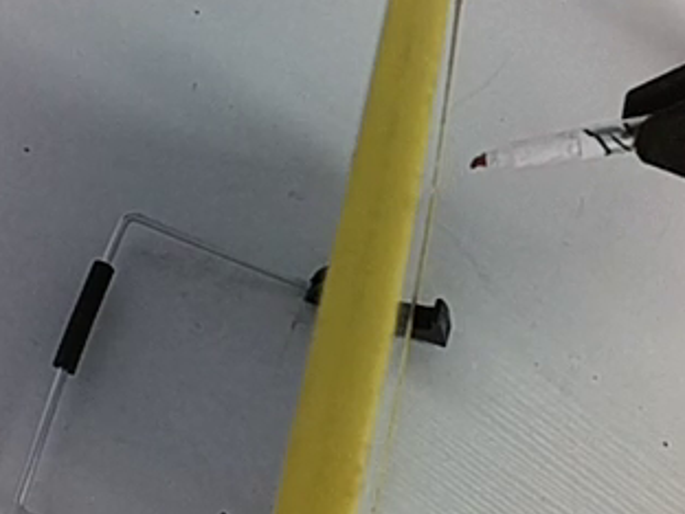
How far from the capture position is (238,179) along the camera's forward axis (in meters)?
0.392

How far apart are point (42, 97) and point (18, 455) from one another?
192 mm

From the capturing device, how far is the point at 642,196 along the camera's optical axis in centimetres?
48.4

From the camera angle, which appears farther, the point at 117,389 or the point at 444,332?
the point at 444,332

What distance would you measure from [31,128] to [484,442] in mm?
286

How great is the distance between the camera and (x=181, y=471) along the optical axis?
1.045 feet

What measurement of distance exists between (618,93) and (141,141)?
349mm

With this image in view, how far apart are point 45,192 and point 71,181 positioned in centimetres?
1.5

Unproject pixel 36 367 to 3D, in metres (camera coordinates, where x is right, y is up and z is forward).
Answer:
(-0.138, -0.052, 0.318)

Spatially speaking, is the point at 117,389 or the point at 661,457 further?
the point at 661,457

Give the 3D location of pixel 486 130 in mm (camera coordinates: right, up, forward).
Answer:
(91, 79, 463)

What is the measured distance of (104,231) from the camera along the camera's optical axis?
0.356 meters

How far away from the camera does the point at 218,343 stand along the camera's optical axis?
1.150ft

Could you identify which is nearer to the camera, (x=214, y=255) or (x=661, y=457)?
(x=214, y=255)

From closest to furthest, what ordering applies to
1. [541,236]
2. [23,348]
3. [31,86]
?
[23,348] < [31,86] < [541,236]

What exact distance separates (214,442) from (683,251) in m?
0.336

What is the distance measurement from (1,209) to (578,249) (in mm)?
331

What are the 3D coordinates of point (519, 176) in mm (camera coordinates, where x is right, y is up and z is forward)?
(110, 49, 455)

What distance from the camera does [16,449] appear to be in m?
0.299

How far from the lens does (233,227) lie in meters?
0.380

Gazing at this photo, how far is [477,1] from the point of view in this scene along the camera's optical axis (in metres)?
0.521

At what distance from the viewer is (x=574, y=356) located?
1.343 ft

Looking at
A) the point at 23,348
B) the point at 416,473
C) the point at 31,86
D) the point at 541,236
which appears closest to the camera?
the point at 23,348
